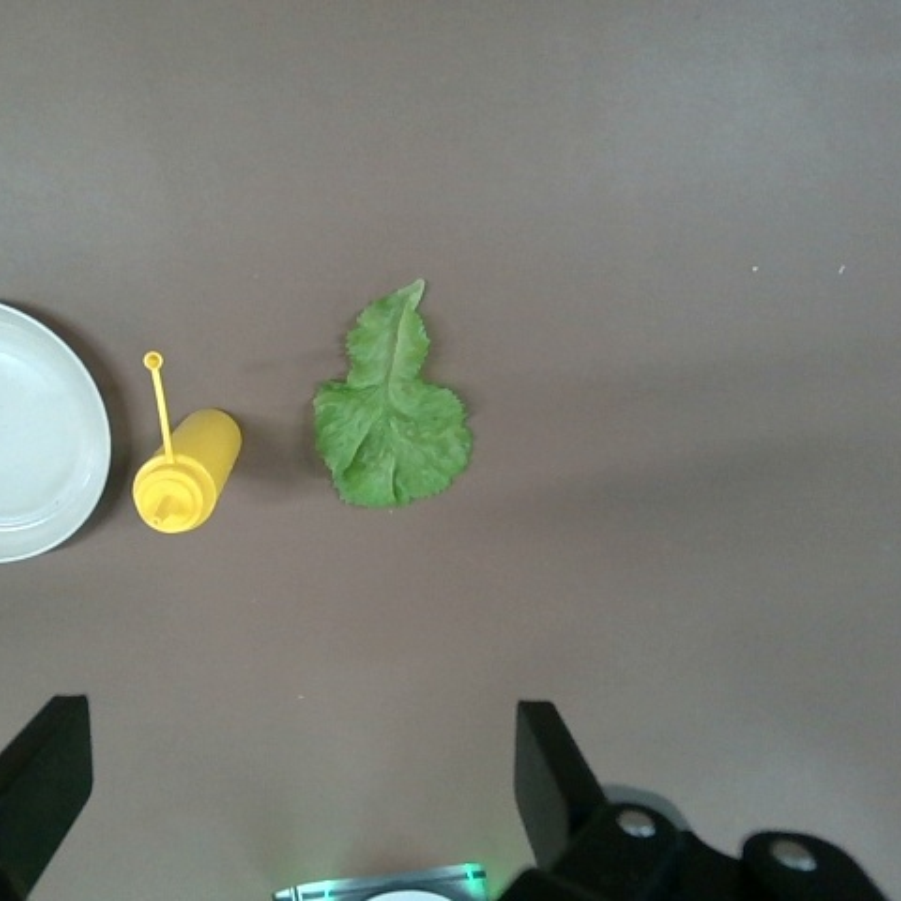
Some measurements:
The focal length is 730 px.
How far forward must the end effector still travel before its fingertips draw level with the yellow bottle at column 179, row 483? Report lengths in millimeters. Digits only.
244

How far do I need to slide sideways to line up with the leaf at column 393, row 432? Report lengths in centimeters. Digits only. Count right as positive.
4.0

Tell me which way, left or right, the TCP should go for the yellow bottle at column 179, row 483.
left

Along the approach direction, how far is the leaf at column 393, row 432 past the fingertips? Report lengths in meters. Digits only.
0.377

